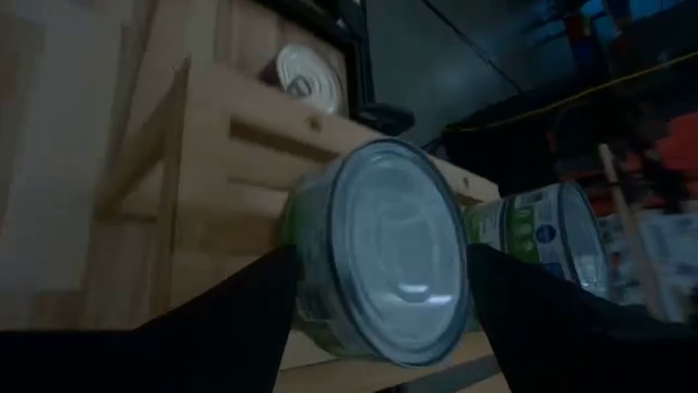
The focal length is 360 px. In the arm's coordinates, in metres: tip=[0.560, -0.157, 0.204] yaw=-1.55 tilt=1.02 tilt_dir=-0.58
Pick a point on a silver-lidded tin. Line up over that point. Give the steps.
Silver-lidded tin: at (382, 262)
Where the gripper would land: (379, 260)
Error right in the picture ≈ 0.001 m
Error up in the picture ≈ -0.001 m
Picture right, in the arm's axes = (cos(yaw), sin(yaw)) = (cos(-1.55), sin(-1.55)) = (0.021, -1.000)
Picture up, in the arm's axes = (-sin(yaw), cos(yaw)) = (1.000, 0.021)
Move = error right · picture right + error up · picture up = 0.001 · (0.021, -1.000) + (-0.001) · (1.000, 0.021) = (-0.001, -0.001) m
New position = tip + move = (0.560, -0.157) + (-0.001, -0.001) = (0.559, -0.158) m
Length of the move = √((-0.001)² + (-0.001)²) = 0.001 m
Already lined up (within 0.02 m)? 0.001 < 0.02, so yes
